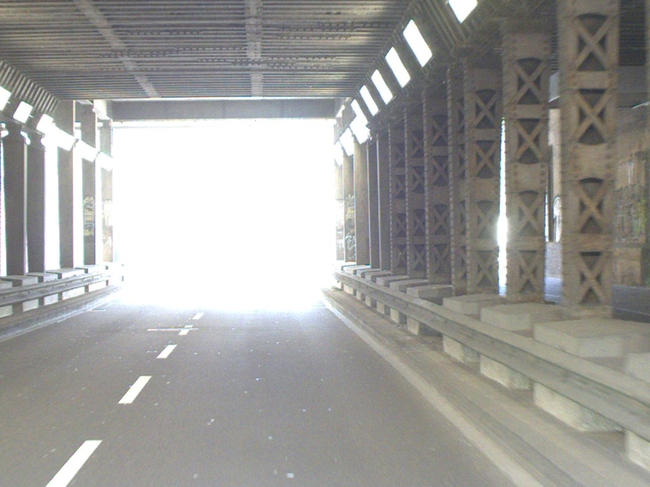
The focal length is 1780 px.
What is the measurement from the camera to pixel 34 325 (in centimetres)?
3022

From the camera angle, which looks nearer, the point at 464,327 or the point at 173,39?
the point at 464,327

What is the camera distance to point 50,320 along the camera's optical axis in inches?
1285

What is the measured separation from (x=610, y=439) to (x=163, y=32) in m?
17.4

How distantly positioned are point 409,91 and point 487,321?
529 inches

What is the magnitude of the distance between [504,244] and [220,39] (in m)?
8.97

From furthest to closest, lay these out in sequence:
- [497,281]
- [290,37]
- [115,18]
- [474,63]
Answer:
1. [290,37]
2. [115,18]
3. [474,63]
4. [497,281]

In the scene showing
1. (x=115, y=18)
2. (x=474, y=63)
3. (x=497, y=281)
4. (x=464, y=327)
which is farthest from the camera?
(x=115, y=18)

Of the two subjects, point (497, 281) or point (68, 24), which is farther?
point (68, 24)

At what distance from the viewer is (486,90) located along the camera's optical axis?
2142cm

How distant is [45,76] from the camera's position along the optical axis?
35.0m

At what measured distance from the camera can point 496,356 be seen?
16.9m

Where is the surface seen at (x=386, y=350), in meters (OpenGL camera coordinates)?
(0.83, -1.42, -23.85)

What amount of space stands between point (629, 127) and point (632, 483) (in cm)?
542

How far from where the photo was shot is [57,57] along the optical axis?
103 feet

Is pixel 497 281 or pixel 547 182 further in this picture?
pixel 497 281

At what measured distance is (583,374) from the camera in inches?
466

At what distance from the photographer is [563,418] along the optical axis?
1307 cm

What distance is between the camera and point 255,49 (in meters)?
30.3

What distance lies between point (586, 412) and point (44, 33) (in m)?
17.2

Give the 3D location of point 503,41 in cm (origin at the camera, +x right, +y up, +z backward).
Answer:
(210, 236, -2103)

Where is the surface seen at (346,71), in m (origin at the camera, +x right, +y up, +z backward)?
(0.40, 3.30, -34.37)

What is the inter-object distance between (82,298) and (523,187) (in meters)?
24.0
